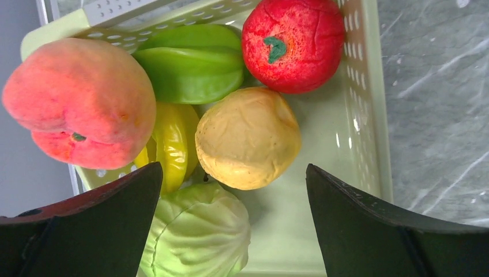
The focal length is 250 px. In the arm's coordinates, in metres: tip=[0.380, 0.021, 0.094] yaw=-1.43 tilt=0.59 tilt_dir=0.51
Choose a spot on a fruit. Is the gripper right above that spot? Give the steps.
Fruit: pixel (78, 95)
Going straight down, the gripper lands at: (237, 162)
Offset right in the picture: about -0.072 m
Offset up in the picture: about 0.045 m
Picture right, in the arm's axes = (cos(yaw), sin(yaw)) = (cos(-1.43), sin(-1.43)) = (0.140, -0.990)
Picture up, in the arm's axes = (-sin(yaw), cos(yaw)) = (0.990, 0.140)
Move = offset right * picture right + offset up * picture up = -0.072 * (0.140, -0.990) + 0.045 * (0.990, 0.140) = (0.034, 0.078) m
Target = tip + move = (0.380, 0.021) + (0.034, 0.078) = (0.414, 0.099) m
Length of the move = sqrt(0.034^2 + 0.078^2) = 0.085 m
Lined up (within 0.02 m)? 0.085 >= 0.02, so no
